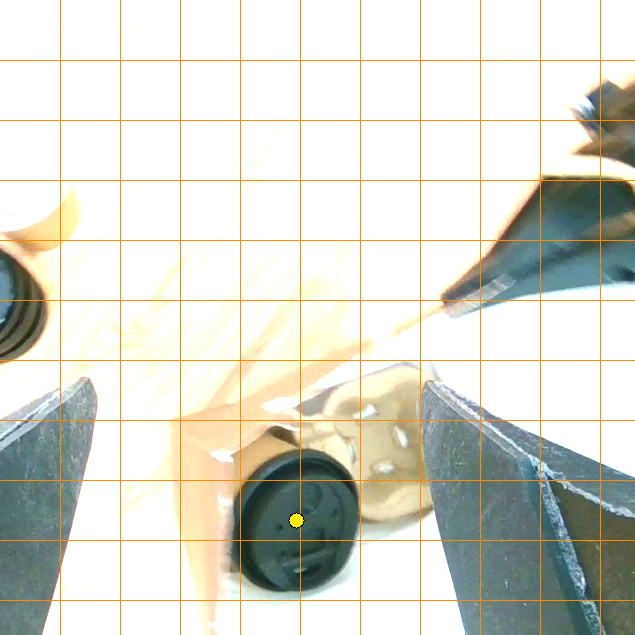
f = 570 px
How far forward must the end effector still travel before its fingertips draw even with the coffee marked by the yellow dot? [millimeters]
48

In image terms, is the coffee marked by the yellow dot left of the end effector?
No.

